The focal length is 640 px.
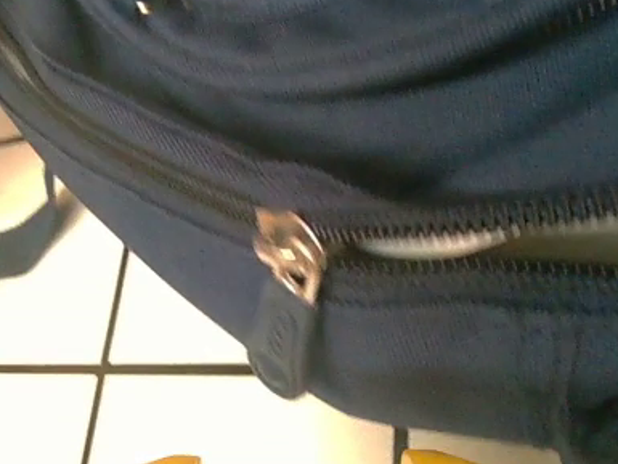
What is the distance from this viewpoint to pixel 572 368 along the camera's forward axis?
0.305ft

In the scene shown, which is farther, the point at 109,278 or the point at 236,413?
the point at 109,278

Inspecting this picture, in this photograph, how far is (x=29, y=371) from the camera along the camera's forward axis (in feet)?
0.704

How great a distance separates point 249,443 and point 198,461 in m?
0.088

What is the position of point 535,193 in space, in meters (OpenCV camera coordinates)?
(0.034, -0.006, 0.096)

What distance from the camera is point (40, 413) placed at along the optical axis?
8.07 inches

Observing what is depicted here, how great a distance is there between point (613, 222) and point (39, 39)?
124 mm

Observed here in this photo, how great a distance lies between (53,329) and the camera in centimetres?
21.8

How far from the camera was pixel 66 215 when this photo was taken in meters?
0.238

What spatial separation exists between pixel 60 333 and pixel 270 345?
0.424 feet

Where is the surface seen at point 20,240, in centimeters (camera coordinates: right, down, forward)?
(-11.1, 0.3, 23.9)

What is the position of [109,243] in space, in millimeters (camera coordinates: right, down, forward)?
(-71, 4, 223)

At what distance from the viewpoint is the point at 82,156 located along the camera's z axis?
0.131 meters

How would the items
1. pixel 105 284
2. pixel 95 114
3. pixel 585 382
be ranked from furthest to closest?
pixel 105 284 > pixel 95 114 > pixel 585 382

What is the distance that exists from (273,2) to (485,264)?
5.8cm

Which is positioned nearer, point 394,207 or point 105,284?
point 394,207

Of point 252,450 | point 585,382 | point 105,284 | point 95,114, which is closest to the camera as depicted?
point 585,382

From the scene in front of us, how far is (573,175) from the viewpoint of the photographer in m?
0.095

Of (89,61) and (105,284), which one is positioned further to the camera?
(105,284)

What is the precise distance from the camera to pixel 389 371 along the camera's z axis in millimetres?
107

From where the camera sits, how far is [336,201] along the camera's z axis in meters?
0.100

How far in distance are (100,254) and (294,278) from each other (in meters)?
0.139

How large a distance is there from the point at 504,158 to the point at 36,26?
4.42 inches
